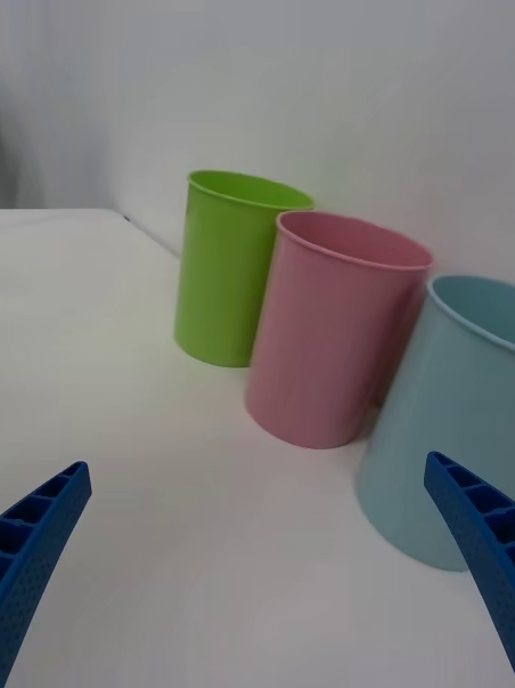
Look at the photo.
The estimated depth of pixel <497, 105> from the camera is 0.423 m.
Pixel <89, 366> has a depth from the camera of 0.541 m.
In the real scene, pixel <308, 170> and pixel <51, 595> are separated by 0.554 m, point to point.
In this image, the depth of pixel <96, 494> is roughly 0.390 m.
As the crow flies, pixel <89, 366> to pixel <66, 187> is 0.971 m.
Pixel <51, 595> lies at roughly 0.310 m from the camera.
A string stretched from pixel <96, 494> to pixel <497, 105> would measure 0.517 m.
